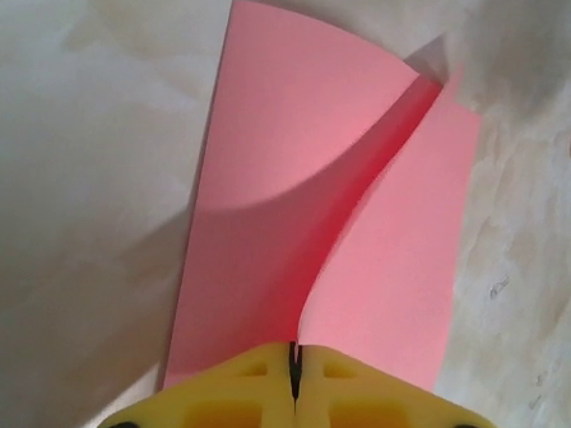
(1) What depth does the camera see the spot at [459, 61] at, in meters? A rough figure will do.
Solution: Around 0.15 m
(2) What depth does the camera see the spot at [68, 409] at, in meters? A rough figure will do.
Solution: Around 0.09 m
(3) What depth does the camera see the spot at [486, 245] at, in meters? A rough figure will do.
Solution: Around 0.18 m
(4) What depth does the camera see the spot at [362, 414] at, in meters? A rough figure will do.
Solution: Around 0.07 m
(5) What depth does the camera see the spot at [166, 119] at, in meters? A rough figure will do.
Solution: Around 0.09 m
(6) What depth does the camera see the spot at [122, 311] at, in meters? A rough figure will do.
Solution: Around 0.09 m
